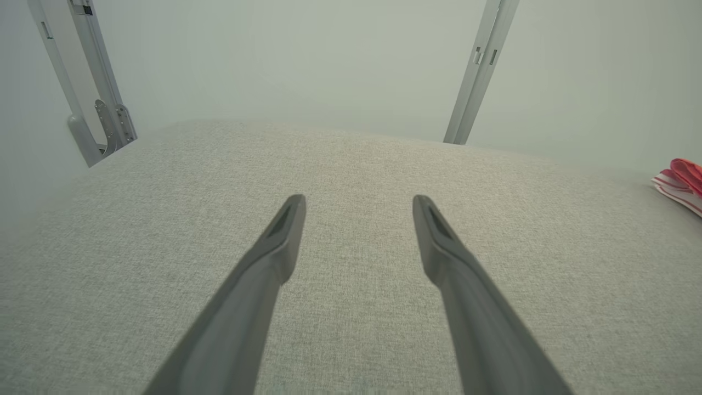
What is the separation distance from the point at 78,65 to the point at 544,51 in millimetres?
1084

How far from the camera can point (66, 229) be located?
0.710 ft

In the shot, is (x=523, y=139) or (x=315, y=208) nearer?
(x=315, y=208)

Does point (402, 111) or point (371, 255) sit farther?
point (402, 111)

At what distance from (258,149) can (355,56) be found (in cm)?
39.5

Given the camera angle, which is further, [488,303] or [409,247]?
[409,247]

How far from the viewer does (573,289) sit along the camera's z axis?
0.732ft

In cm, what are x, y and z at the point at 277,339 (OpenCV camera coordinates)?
(-4.7, 9.5, 17.0)

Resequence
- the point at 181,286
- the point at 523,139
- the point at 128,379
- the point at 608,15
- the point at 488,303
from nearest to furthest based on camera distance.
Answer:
the point at 488,303 < the point at 128,379 < the point at 181,286 < the point at 608,15 < the point at 523,139

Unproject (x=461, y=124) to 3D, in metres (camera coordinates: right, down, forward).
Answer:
(0.290, -0.176, 0.706)

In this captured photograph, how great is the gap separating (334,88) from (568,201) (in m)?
0.528

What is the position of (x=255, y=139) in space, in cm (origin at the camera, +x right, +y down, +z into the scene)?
(-13.4, -7.1, 37.2)

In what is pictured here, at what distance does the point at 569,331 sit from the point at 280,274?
9.04 inches

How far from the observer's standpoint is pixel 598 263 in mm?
249

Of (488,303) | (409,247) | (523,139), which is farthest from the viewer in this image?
(523,139)

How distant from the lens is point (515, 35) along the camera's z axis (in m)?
0.572

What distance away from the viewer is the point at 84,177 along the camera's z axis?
0.274 m

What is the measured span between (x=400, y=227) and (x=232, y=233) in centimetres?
15.2

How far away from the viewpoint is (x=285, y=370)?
0.518 ft

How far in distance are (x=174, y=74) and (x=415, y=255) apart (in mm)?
725

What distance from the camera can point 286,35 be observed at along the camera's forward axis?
59.0 cm

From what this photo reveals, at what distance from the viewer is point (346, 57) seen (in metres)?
0.619

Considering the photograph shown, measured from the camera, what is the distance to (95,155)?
0.644m
